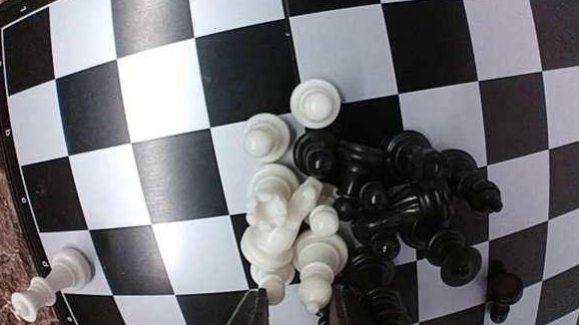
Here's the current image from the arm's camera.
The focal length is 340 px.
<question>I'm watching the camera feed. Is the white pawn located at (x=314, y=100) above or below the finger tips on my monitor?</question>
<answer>above</answer>
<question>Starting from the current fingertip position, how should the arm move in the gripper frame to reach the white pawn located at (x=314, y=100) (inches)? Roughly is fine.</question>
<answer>right 0; up 2; forward 1</answer>
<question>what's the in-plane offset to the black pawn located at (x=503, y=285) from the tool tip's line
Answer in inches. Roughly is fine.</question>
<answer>right 3; down 1</answer>
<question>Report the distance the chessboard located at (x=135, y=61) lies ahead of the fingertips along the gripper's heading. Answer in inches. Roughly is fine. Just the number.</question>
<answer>2</answer>
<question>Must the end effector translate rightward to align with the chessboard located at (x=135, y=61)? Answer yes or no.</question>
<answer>no</answer>
